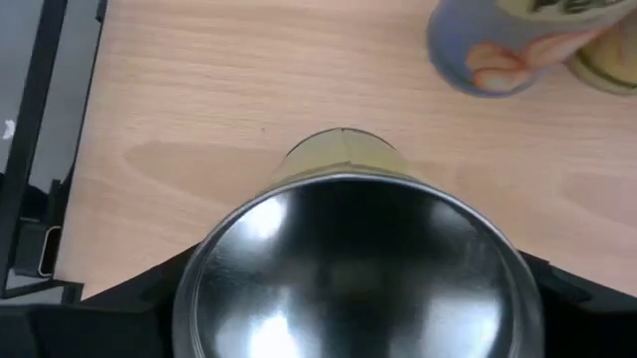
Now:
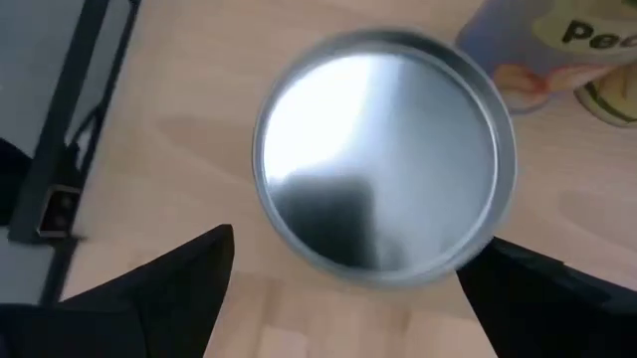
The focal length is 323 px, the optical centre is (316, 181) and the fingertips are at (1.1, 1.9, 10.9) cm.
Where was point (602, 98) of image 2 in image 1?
[597, 67]
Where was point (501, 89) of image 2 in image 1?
[477, 72]
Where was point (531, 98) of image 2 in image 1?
[514, 77]
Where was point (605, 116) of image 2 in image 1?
[605, 86]
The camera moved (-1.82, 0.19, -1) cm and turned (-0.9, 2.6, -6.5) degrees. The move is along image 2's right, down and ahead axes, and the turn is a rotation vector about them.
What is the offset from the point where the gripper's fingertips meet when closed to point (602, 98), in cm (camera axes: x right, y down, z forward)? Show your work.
In image 1: (597, 67)
Lens distortion: small
Corrected for the turn = (597, 67) rotated by (0.9, -2.6, 6.5) degrees = (584, 96)
Parallax in x = 584 − 602 = -18 px
Pixels from centre = 584 − 316 = 268 px
Depth = (focal length × move right − pixels from centre × move ahead) ÷ parallax = (323 × (-1.82) − 268 × (-1)) ÷ (-18) = (-587.86 − (-268)) ÷ (-18) = -319.86 ÷ (-18) = 17.8 cm
Right of the camera ≈ 16.0 cm
Down from the camera ≈ -4.6 cm
From the fingertips = (right, down, depth) − fingertips = (16.0, -4.6, 17.8) − (1.1, 1.9, 10.9) = (14.9, -6.5, 6.9) cm
Would the fingertips close on that exact spot? no
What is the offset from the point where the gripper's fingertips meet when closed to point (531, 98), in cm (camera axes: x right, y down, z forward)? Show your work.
In image 1: (514, 77)
Lens distortion: small
Corrected for the turn = (514, 77) rotated by (0.9, -2.6, 6.5) degrees = (506, 96)
Parallax in x = 506 − 531 = -25 px
Pixels from centre = 506 − 316 = 190 px
Depth = (focal length × move right − pixels from centre × move ahead) ÷ parallax = (323 × (-1.82) − 190 × (-1)) ÷ (-25) = (-587.86 − (-190)) ÷ (-25) = -397.86 ÷ (-25) = 15.9 cm
Right of the camera ≈ 10.8 cm
Down from the camera ≈ -4.1 cm
From the fingertips = (right, down, depth) − fingertips = (10.8, -4.1, 15.9) − (1.1, 1.9, 10.9) = (9.7, -6.0, 5.0) cm
Would the fingertips close on that exact spot? no
